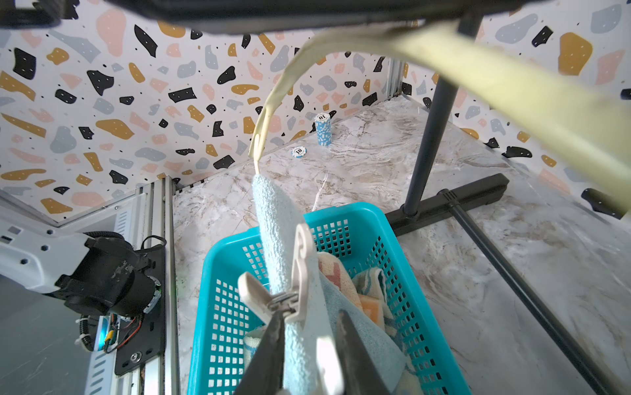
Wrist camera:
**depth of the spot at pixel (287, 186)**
around 51.7cm

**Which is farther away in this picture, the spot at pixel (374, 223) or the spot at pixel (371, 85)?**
the spot at pixel (371, 85)

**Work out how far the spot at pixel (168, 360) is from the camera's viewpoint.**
around 33.4cm

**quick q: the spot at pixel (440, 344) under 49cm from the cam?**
yes

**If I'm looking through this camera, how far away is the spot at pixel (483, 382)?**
around 27.1cm

